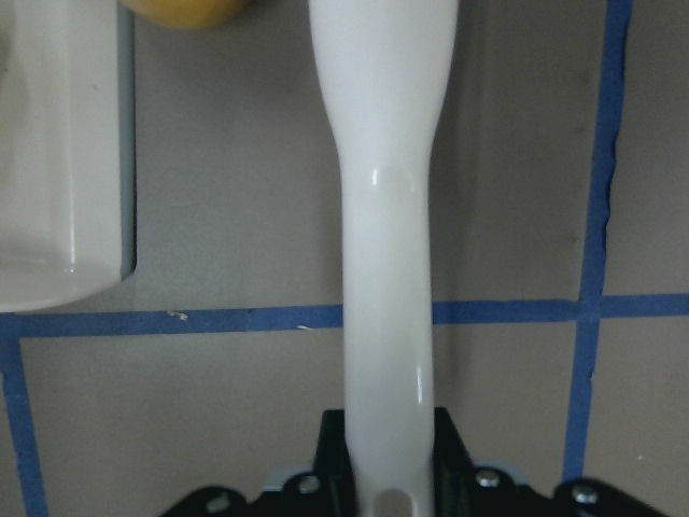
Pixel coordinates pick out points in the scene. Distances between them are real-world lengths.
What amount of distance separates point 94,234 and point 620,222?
0.20m

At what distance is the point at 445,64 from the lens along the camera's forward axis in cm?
13.9

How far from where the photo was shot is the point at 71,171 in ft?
0.59

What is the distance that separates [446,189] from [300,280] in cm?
6.7

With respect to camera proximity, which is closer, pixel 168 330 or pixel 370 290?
pixel 370 290

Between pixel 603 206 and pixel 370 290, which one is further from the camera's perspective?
pixel 603 206

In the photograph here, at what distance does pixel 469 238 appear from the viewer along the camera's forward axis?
0.652 ft

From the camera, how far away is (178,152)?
18.6cm

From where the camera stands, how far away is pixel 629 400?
219mm

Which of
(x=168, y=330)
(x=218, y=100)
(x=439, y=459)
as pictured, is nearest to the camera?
(x=439, y=459)

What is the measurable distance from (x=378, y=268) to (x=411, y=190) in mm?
24

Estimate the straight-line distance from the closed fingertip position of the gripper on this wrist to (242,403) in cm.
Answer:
7.5

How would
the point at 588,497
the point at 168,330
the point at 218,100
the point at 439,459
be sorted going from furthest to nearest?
the point at 168,330 → the point at 218,100 → the point at 439,459 → the point at 588,497

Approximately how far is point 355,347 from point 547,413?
0.13 meters

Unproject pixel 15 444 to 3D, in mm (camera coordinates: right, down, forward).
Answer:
(-140, 78, 211)

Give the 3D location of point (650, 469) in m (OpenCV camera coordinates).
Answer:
(0.140, 0.096, 0.229)

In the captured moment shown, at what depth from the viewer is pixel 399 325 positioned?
13.3 centimetres

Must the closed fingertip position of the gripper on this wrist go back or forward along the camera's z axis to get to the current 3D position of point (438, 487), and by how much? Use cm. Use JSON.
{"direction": "back", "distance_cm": 2.8}

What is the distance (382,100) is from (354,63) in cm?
1.2

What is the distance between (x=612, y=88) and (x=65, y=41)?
197 mm

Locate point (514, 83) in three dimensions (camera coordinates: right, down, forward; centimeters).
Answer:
(6.3, -6.6, 18.5)

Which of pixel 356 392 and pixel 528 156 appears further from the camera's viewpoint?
pixel 528 156

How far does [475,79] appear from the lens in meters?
0.18

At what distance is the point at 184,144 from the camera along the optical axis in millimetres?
185

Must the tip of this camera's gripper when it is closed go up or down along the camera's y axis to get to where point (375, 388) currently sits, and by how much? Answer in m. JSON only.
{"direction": "up", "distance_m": 0.024}

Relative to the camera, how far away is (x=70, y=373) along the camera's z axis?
0.20 m

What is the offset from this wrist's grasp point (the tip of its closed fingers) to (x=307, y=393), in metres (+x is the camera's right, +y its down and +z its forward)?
(-0.028, -0.001, 0.051)
